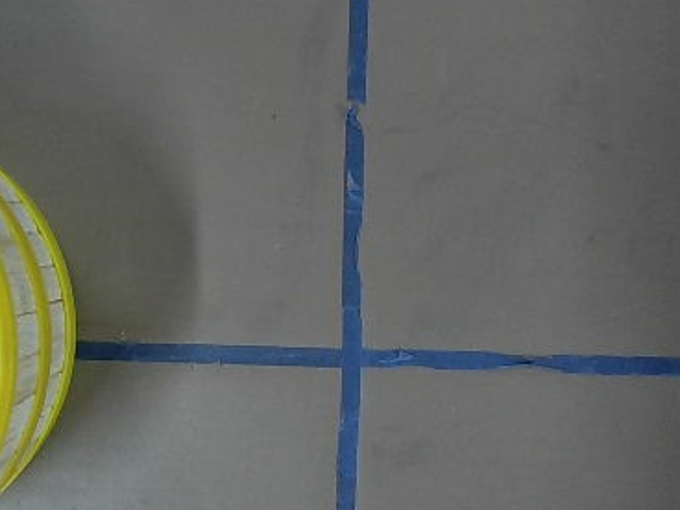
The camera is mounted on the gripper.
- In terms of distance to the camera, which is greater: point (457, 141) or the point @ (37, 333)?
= point (457, 141)
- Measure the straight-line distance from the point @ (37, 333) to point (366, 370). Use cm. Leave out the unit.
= 16.7
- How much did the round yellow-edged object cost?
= I can't tell its price from the photo.
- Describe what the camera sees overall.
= The view shows a plain grey-brown surface with strips of blue tape crossing each other. A round object with yellow rings and pale sections between them is partly visible at the left edge. Nothing else is sitting on the surface.
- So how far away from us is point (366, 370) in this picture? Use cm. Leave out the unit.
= 44.8
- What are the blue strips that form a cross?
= Strips of blue tape
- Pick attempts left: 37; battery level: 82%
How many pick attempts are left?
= There are 37 pick attempts left.
